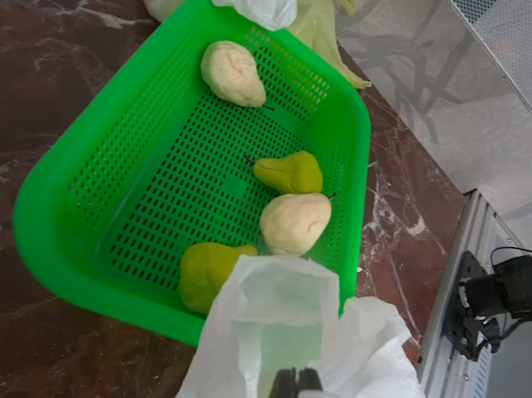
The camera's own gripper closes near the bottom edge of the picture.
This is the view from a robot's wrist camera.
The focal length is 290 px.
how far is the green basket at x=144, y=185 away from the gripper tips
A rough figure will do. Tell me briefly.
Something like 0.29 m.
